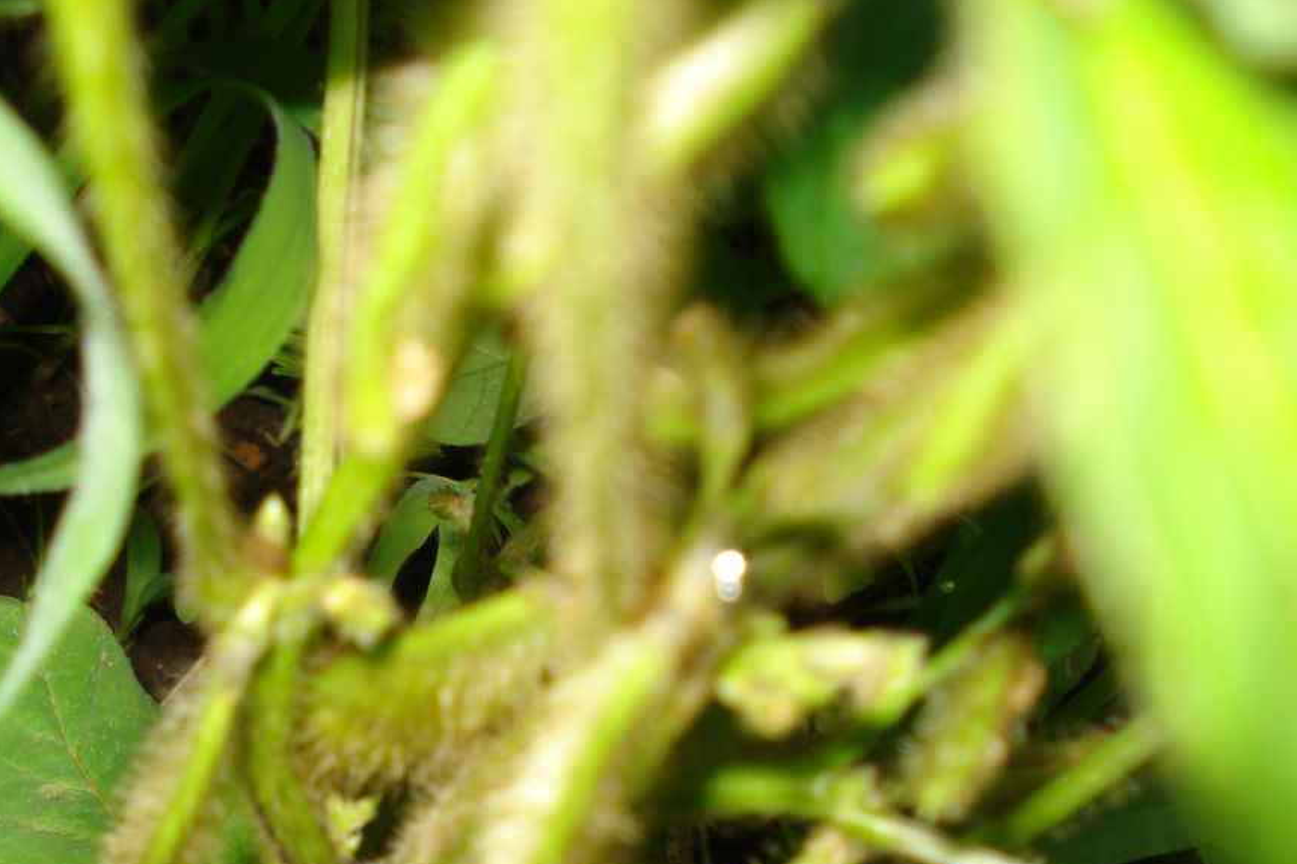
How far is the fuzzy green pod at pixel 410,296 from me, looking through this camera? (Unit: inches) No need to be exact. about 6 inches
